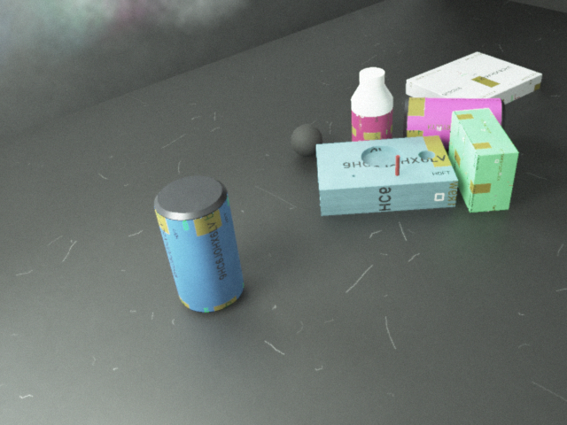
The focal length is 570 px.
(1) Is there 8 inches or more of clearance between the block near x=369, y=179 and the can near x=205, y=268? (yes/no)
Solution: No
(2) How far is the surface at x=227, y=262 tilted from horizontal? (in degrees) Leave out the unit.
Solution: 90
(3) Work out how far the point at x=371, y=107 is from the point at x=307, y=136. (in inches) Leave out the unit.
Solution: 4
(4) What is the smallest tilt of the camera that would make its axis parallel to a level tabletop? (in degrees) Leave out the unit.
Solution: 37
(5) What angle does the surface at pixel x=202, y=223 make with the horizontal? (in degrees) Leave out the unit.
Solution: 90
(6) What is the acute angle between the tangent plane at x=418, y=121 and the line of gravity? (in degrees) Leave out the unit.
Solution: 31
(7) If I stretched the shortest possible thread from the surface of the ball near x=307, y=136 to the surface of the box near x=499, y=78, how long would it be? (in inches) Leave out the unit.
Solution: 8
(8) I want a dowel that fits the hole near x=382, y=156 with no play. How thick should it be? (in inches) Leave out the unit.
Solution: 2
